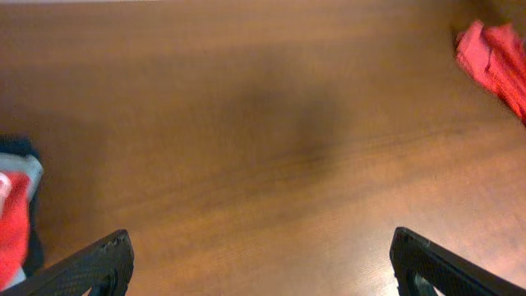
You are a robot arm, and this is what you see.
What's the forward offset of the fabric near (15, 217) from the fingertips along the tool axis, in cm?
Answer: 12.1
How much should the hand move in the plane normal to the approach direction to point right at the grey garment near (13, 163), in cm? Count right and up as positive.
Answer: (-26.3, -6.4)
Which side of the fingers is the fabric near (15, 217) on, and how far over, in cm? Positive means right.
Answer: -23.1
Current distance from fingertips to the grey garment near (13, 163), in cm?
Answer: 32.0
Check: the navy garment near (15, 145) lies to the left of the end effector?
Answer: yes
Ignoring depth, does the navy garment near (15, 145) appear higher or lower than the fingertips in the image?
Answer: higher
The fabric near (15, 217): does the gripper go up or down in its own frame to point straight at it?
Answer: down
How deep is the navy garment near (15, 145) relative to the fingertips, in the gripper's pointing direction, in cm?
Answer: 21.1
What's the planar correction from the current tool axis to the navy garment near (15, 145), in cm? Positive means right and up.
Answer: (-29.4, -6.2)
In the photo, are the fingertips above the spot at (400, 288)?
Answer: yes
